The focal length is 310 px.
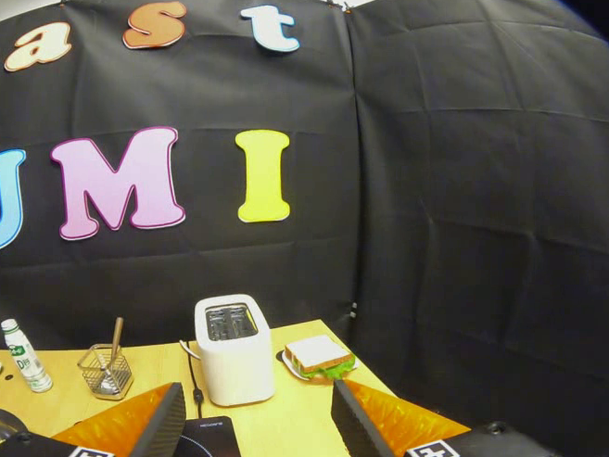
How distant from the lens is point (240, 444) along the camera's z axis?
1.117ft

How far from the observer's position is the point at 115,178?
68.2 centimetres

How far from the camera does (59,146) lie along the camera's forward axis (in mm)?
584

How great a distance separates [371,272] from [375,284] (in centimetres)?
5.4

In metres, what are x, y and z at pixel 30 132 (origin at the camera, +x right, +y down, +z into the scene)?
(-0.747, -0.348, 0.525)

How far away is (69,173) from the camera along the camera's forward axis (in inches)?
24.02

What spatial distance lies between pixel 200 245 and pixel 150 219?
0.561 feet

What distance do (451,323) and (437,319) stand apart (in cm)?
5.5

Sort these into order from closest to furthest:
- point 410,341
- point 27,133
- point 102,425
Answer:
point 102,425, point 27,133, point 410,341

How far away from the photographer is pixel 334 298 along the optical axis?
1.072 meters

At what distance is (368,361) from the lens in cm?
106.9

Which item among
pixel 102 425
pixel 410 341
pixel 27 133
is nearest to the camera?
pixel 102 425

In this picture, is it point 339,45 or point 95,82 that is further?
point 339,45

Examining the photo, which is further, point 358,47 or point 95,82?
point 358,47

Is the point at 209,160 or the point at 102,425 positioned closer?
the point at 102,425

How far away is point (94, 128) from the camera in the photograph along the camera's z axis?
0.631 m

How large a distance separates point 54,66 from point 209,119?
1.881 feet

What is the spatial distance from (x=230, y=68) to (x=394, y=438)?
104.4 cm

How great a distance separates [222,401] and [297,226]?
66.2cm

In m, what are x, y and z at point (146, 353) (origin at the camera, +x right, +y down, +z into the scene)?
(-0.387, 0.355, 0.605)

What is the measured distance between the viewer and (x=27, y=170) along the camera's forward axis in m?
0.538

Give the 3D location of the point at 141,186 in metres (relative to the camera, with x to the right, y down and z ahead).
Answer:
(-0.441, -0.140, 0.722)

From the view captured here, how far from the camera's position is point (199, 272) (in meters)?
0.827
